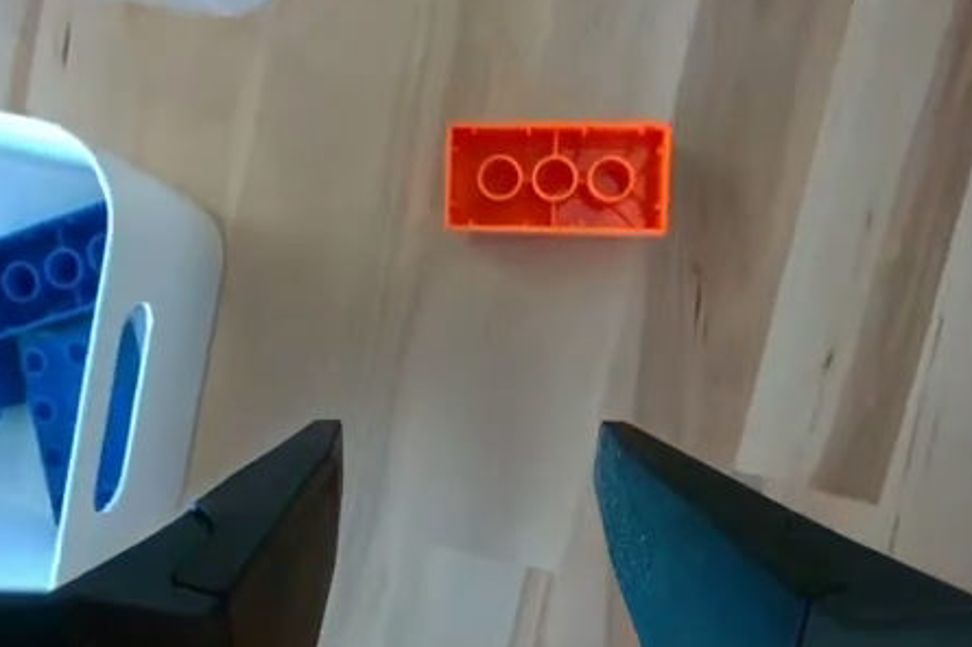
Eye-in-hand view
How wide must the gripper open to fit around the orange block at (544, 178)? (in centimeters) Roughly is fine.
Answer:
~3 centimeters
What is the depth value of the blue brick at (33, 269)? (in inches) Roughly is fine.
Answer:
~9 inches
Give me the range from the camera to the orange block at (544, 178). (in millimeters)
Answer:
~211 millimeters
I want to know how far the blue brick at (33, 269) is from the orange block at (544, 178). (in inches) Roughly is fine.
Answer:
~7 inches
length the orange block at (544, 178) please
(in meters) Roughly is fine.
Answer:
~0.06 meters
